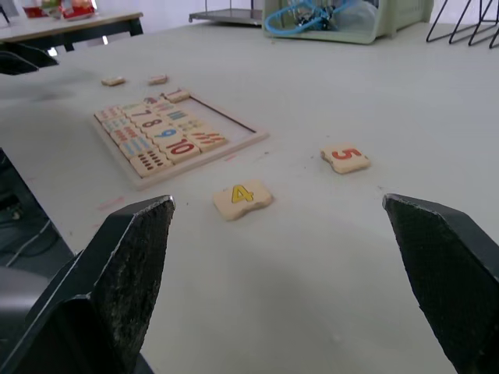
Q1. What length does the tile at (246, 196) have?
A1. 3.7 cm.

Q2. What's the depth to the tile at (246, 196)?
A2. 20.8 cm.

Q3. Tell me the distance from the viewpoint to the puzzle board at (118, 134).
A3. 31.3 cm.

